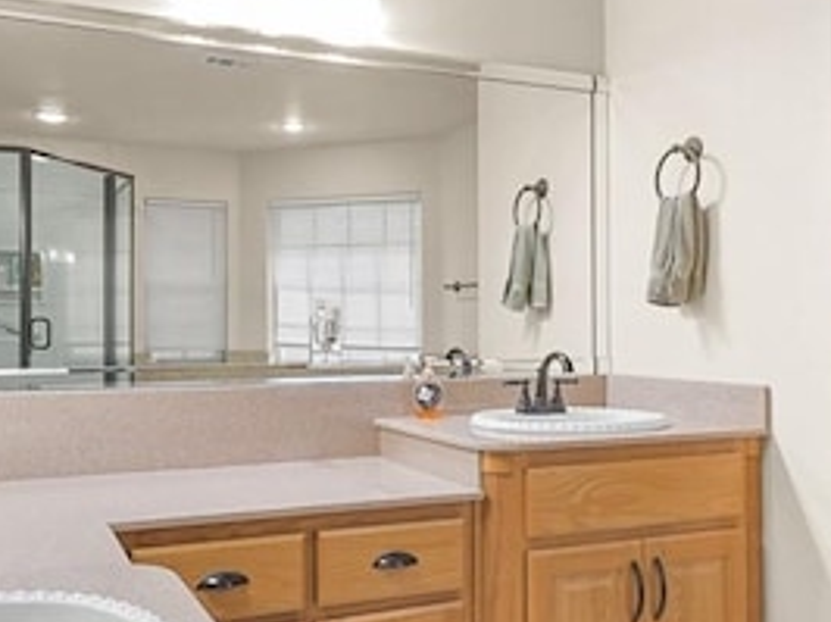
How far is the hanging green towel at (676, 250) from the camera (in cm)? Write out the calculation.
Edges: (685, 191), (673, 309)
Real span ≈ 30.9 cm
Apparent span = sqrt((685 - 673)^2 + (309 - 191)^2) = 119 px
Focal length ≈ 880 px
Distance from the camera = focal length * real span / apparent span = 880 * 30.9 / 119 = 228.5 cm
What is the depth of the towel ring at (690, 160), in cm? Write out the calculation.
Edges: (691, 136), (691, 194)
Real span ≈ 15.5 cm
Apparent span = 194 - 136 = 58 px
Distance from the camera = focal length * real span / apparent span = 880 * 15.5 / 58 = 235.2 cm
